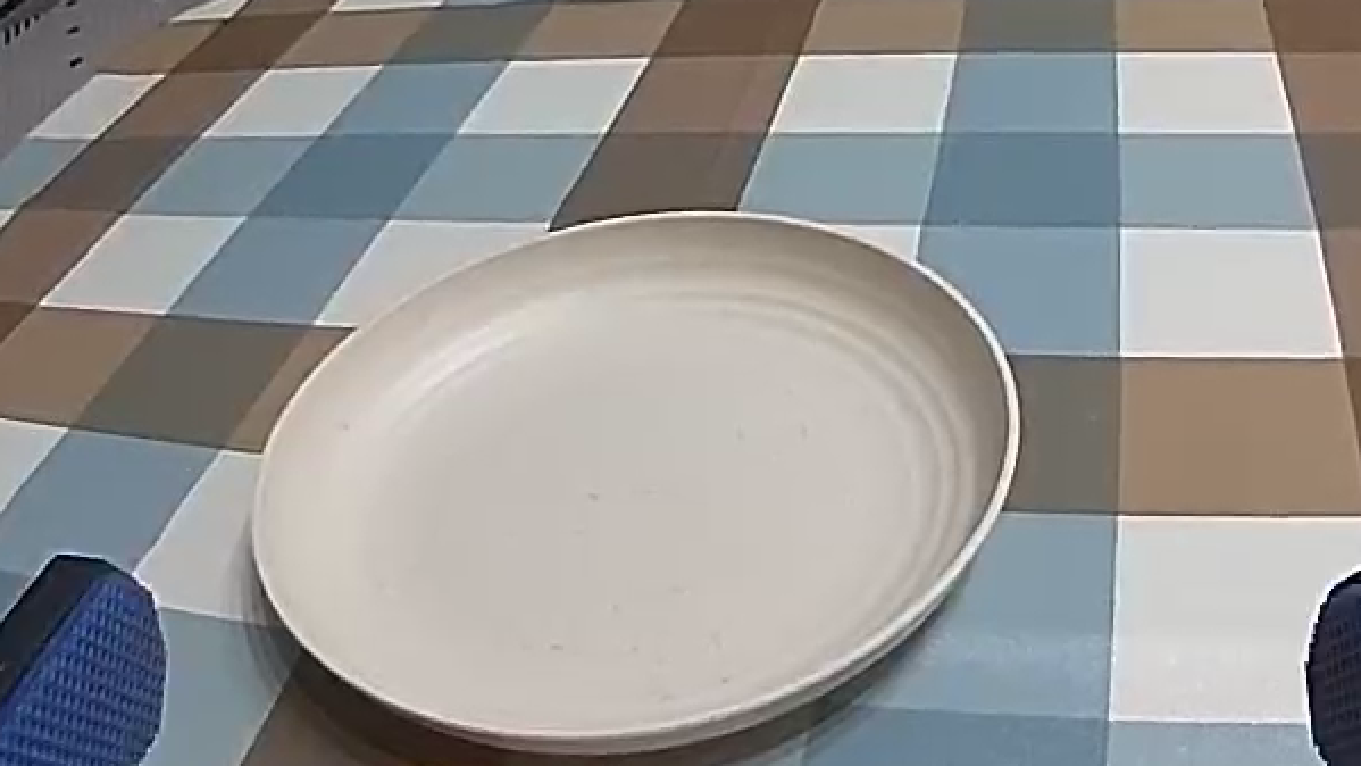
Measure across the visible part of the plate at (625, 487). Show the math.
Real span ≈ 19.4 cm
Edges: (258, 560), (1015, 408)
Span in the image = √((1015 − 258)² + (560 − 408)²) = 772 px
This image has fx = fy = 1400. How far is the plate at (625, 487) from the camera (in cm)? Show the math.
Depth = focal length × real span ÷ span in the image = 1400 × 19.4 ÷ 772 = 35.2 cm
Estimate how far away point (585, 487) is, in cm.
36.2
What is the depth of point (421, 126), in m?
0.57
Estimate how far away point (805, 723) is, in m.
0.29
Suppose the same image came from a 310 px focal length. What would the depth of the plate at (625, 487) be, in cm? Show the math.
Depth = focal length × real span ÷ span in the image = 310 × 19.4 ÷ 772 = 7.8 cm
